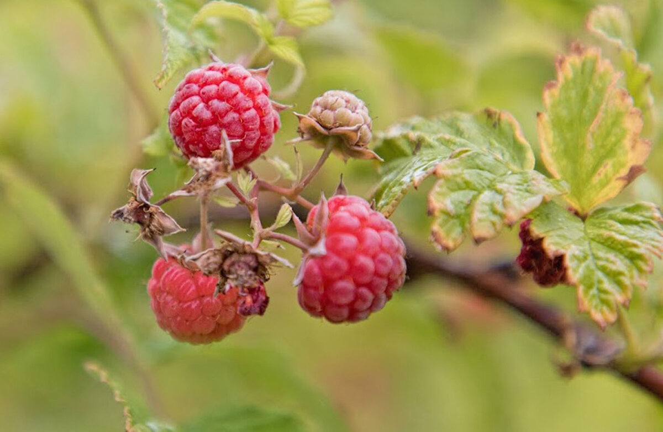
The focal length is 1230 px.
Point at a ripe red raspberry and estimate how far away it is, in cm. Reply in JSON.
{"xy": [352, 263], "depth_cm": 19.1}
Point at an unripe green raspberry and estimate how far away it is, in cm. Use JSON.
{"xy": [338, 125], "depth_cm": 19.6}
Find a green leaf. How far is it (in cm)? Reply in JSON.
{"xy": [463, 172], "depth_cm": 19.8}
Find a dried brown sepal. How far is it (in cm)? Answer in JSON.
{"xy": [146, 213], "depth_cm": 19.0}
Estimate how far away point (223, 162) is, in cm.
18.6
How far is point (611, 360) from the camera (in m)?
0.24
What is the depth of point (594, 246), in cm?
20.0
